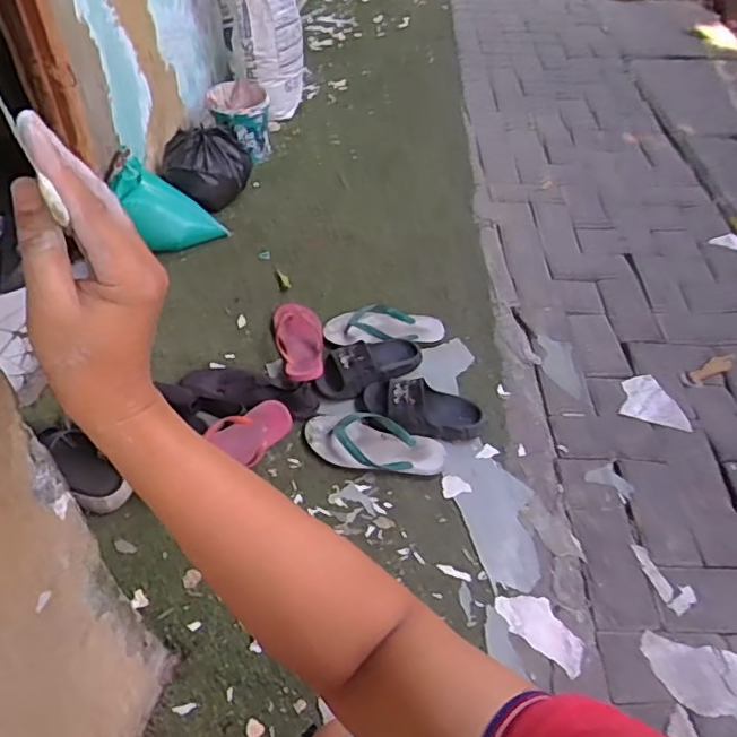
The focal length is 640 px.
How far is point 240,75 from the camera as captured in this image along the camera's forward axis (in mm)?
1868

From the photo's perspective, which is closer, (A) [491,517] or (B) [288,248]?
(A) [491,517]

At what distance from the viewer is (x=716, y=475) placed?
1312mm

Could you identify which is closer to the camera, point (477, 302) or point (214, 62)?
point (477, 302)

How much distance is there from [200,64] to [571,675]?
1847 mm

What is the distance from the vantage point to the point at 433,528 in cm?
108.8

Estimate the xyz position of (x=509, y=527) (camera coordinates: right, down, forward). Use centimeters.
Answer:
(24.4, 27.5, 111.5)

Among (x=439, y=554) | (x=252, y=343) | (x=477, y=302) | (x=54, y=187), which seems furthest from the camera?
(x=477, y=302)

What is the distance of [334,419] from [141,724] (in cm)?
56.1

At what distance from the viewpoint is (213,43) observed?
196.0cm

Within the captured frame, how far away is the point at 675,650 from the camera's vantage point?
1055 millimetres

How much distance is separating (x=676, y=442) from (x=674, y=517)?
0.644ft

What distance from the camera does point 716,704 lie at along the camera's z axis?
3.302 ft

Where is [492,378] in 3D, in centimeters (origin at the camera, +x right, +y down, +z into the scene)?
(25.5, 2.0, 132.5)

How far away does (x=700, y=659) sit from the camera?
1057 millimetres

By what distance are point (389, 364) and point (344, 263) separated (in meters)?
0.347

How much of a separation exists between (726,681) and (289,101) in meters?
1.872

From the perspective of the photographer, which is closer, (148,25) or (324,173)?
(148,25)

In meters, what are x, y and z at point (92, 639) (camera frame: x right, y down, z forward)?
(-0.296, 0.290, 0.687)

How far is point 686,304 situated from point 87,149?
4.852 feet

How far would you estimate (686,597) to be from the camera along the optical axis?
1.113 metres

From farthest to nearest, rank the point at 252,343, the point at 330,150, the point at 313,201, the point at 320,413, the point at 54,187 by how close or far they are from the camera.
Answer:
the point at 330,150 > the point at 313,201 > the point at 252,343 > the point at 320,413 > the point at 54,187

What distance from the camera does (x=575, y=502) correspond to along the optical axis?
1.191 meters
